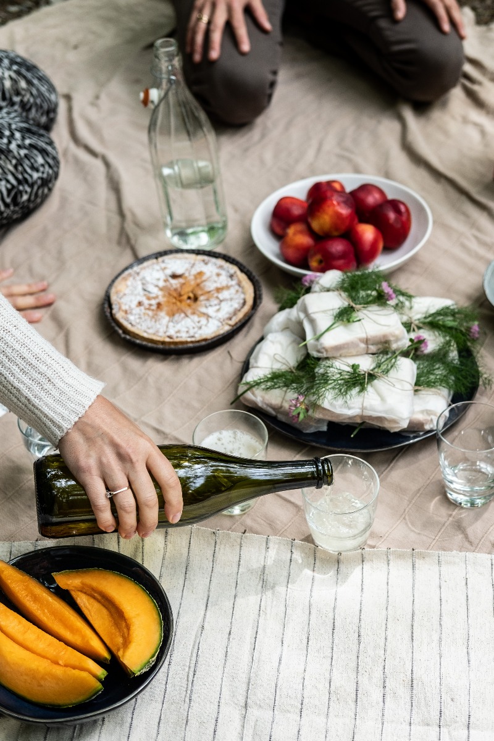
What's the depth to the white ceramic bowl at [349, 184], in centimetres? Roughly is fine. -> 164 centimetres or so.
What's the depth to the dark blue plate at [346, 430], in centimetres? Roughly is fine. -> 127 centimetres or so.
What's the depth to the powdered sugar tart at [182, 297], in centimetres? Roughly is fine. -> 148 centimetres or so.
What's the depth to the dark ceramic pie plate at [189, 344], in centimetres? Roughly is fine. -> 142 centimetres or so.
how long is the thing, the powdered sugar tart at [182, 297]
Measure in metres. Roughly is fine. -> It's about 0.20 metres long.
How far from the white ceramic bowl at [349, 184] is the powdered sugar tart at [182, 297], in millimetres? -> 340 millimetres
